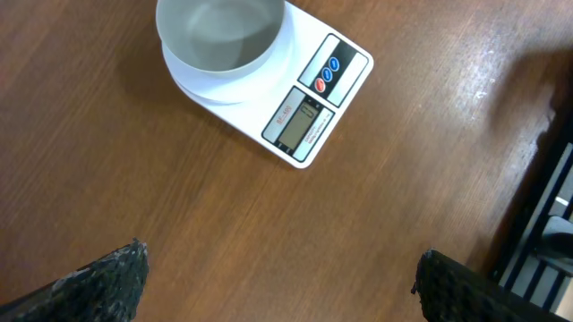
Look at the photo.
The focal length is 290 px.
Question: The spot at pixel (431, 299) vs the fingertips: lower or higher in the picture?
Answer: Lower.

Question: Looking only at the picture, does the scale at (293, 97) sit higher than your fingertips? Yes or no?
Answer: Yes.

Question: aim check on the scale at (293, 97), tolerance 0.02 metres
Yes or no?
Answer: Yes.

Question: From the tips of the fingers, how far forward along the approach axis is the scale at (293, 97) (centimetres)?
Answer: ~24.7 centimetres.

